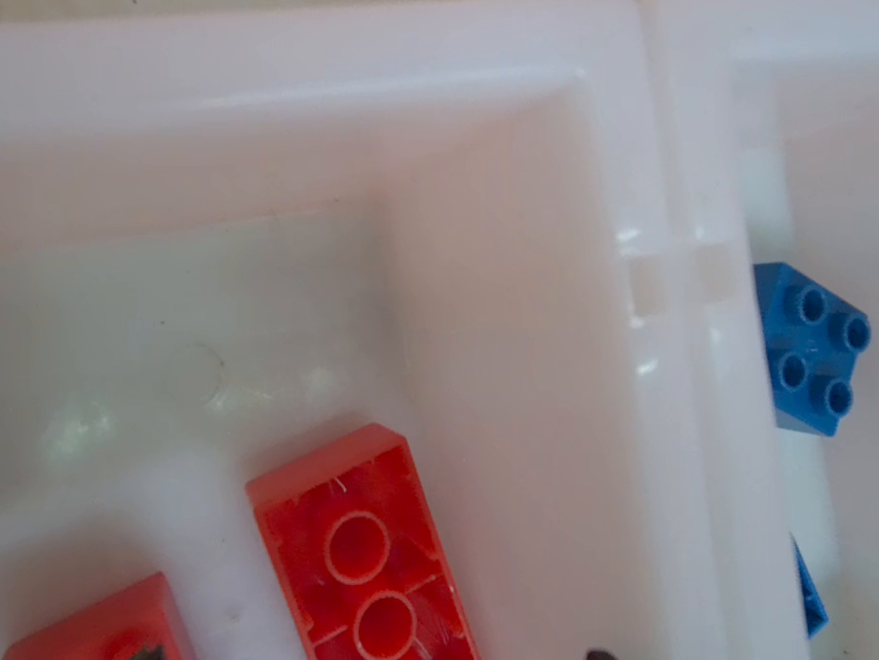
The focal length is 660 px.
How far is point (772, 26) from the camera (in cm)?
8.8
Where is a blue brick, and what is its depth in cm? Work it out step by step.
Pixel: (819, 334)
Opposite edges: (808, 276), (833, 434)
Apparent size = sqrt((833 - 808)^2 + (434 - 276)^2) = 160 px
True size: about 3.9 cm
Depth = focal length * true size / apparent size = 660 * 3.9 / 160 = 16.1 cm
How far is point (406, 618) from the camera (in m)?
0.13
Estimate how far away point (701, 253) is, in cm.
8.4
